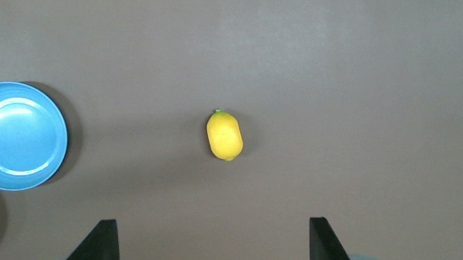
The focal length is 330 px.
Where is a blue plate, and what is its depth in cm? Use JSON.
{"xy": [14, 136], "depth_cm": 58.9}
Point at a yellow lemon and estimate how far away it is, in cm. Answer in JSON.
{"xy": [225, 135], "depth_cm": 55.0}
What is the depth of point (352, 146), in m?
0.620
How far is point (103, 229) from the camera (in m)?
0.136
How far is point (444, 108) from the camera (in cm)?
61.8
